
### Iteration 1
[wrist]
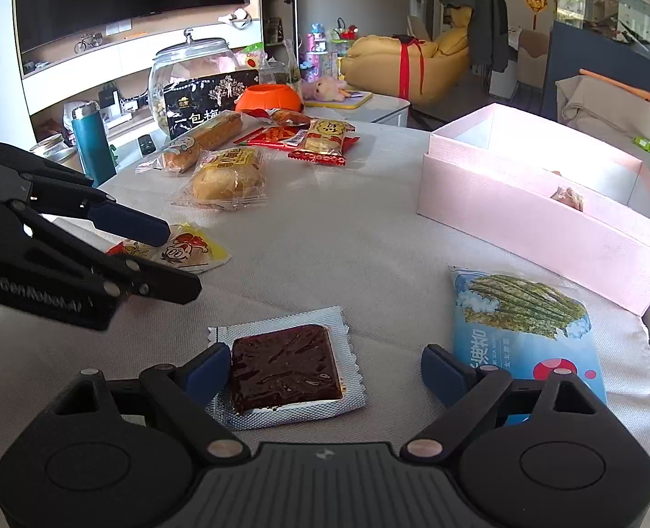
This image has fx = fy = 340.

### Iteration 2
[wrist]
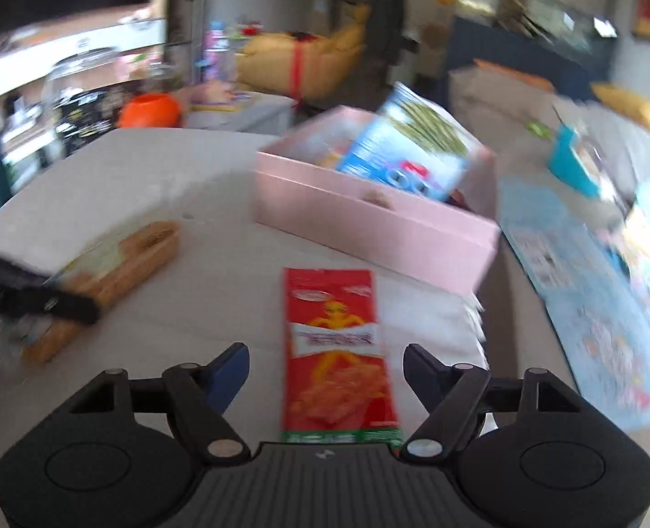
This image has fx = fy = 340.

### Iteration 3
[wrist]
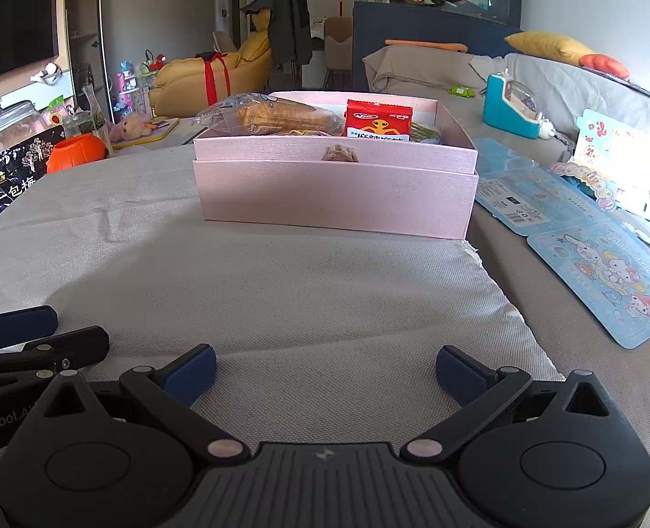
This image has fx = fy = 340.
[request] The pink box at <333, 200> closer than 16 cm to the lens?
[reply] No
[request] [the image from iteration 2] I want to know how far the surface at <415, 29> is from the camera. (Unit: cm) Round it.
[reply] 248
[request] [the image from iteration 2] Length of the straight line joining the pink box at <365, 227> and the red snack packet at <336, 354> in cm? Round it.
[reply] 10
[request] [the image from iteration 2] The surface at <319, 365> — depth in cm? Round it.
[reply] 18
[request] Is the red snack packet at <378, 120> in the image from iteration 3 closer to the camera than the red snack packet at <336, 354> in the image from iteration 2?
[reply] No
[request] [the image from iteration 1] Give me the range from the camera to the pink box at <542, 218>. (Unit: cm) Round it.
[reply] 19
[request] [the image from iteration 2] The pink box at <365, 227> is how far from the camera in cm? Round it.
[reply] 25
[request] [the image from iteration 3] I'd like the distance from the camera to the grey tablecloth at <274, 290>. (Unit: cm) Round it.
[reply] 19
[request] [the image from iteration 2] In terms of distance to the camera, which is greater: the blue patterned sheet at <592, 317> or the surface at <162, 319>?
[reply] blue patterned sheet at <592, 317>
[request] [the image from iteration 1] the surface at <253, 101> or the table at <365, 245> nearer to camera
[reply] table at <365, 245>
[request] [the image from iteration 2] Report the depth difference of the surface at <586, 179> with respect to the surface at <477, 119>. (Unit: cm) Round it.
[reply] -48
